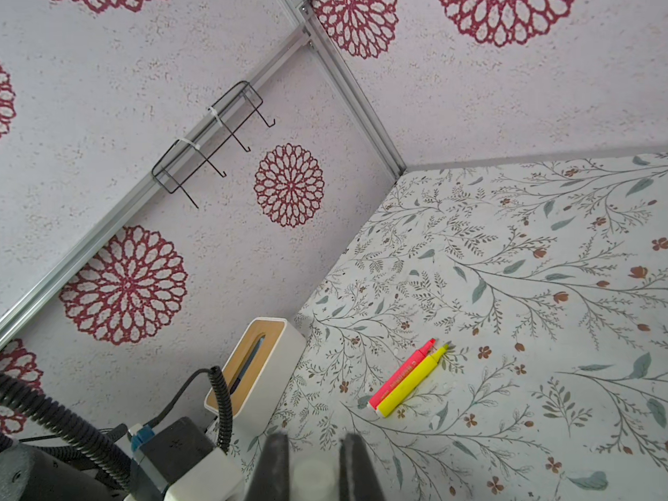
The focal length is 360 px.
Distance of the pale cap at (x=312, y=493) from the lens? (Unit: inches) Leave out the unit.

3.3

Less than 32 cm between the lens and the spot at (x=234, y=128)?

no

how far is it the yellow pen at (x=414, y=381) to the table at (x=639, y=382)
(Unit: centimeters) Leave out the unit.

21.9

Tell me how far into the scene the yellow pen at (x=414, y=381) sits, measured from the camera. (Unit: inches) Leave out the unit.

18.3

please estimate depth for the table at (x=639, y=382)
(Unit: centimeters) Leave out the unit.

33.7

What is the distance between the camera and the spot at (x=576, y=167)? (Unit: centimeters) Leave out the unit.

54.7

